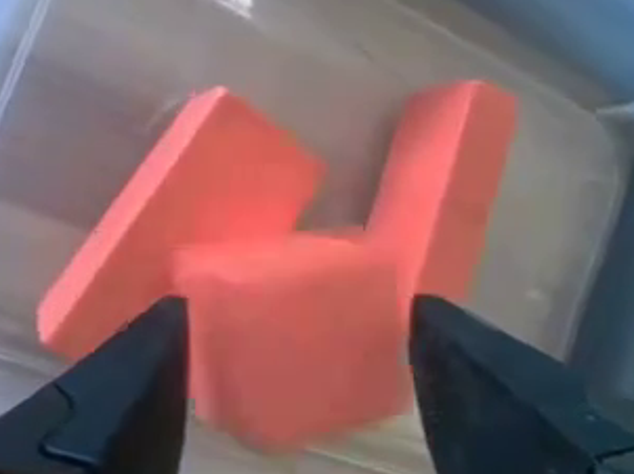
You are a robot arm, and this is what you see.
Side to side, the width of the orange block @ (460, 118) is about 0.028 meters.
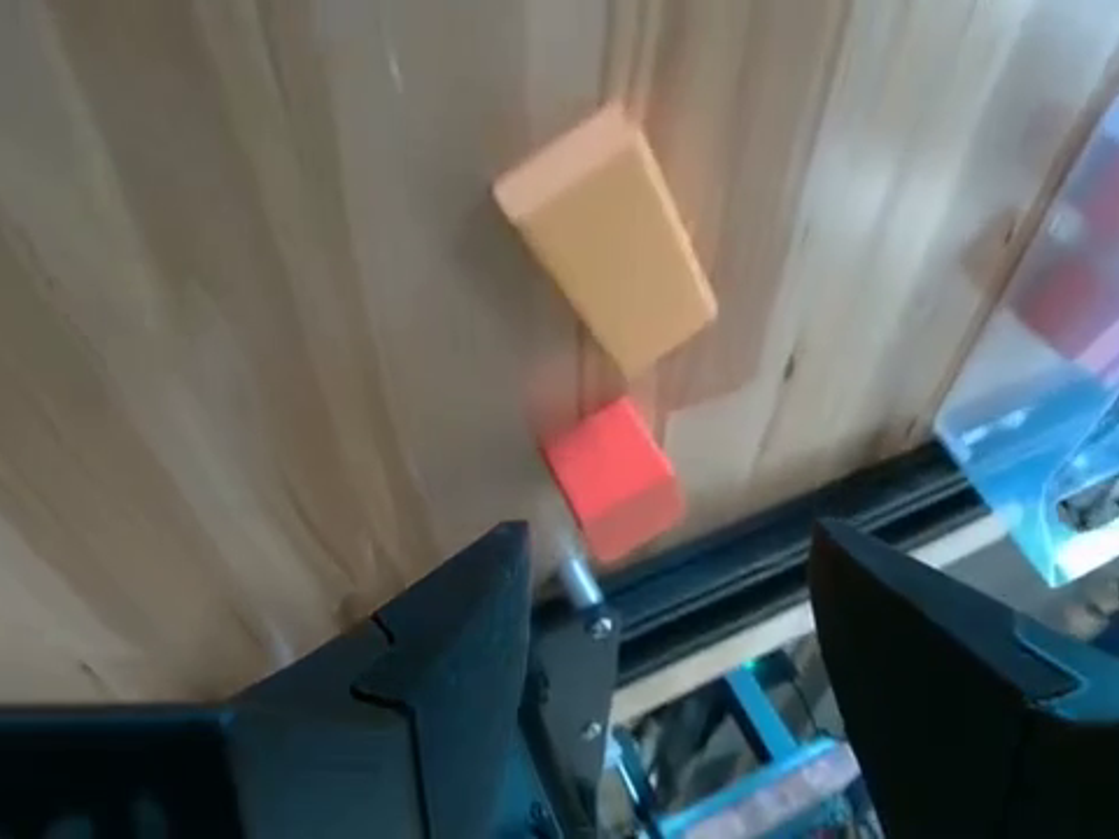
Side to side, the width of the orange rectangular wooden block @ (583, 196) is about 0.030 meters.
